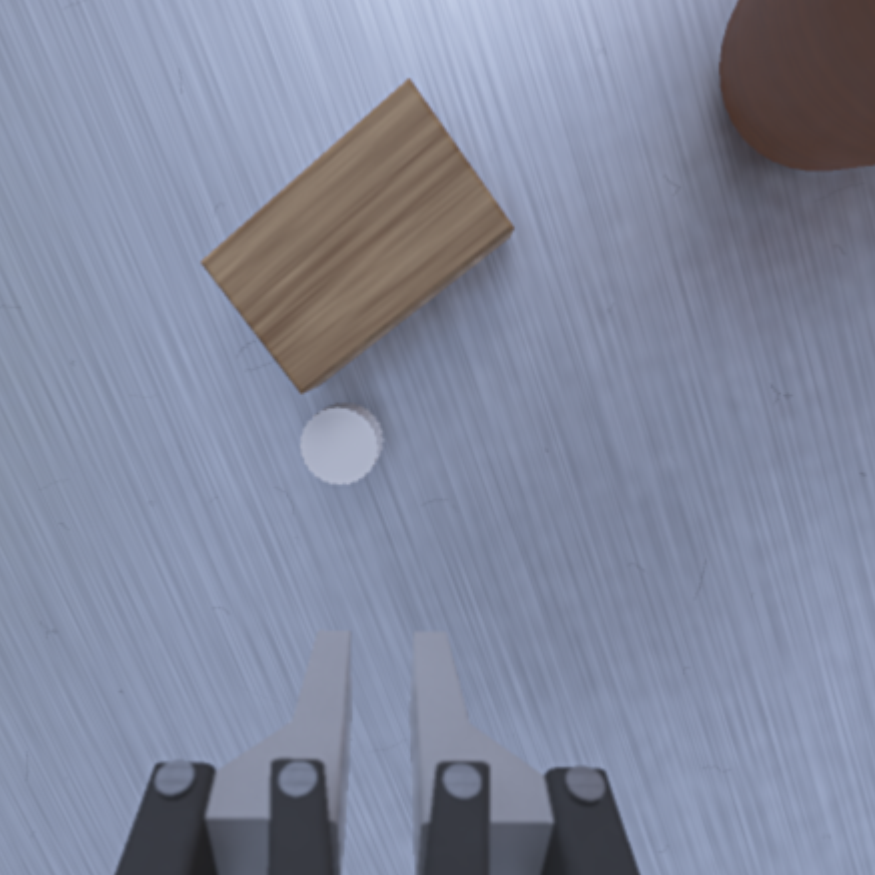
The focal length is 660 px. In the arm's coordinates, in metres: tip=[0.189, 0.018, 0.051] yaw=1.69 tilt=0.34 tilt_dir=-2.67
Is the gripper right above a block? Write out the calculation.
Block: at (359, 241)
Spot straight below the gripper: (423, 502)
Offset right in the image ≈ -0.018 m
Offset up in the image ≈ 0.078 m
Image right, in the arm's axes = (cos(yaw), sin(yaw)) = (cos(1.69), sin(1.69)) = (-0.119, 0.993)
Image up, in the arm's axes = (-sin(yaw), cos(yaw)) = (-0.993, -0.119)
Move = offset right * image right + offset up * image up = -0.018 * (-0.119, 0.993) + 0.078 * (-0.993, -0.119) = (-0.075, -0.027) m
Target = tip + move = (0.189, 0.018) + (-0.075, -0.027) = (0.114, -0.009) m
Distance to move = sqrt((-0.075)^2 + (-0.027)^2) = 0.080 m
Lined up (within 0.02 m)? 0.080 >= 0.02, so no
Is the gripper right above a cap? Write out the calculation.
Cap: at (341, 443)
Spot straight below the gripper: (423, 502)
Offset right in the image ≈ -0.025 m
Offset up in the image ≈ 0.021 m
Image right, in the arm's axes = (cos(yaw), sin(yaw)) = (cos(1.69), sin(1.69)) = (-0.119, 0.993)
Image up, in the arm's axes = (-sin(yaw), cos(yaw)) = (-0.993, -0.119)
Move = offset right * image right + offset up * image up = -0.025 * (-0.119, 0.993) + 0.021 * (-0.993, -0.119) = (-0.018, -0.027) m
Target = tip + move = (0.189, 0.018) + (-0.018, -0.027) = (0.171, -0.009) m
Distance to move = sqrt((-0.018)^2 + (-0.027)^2) = 0.032 m
Lined up (within 0.02 m)? 0.032 >= 0.02, so no
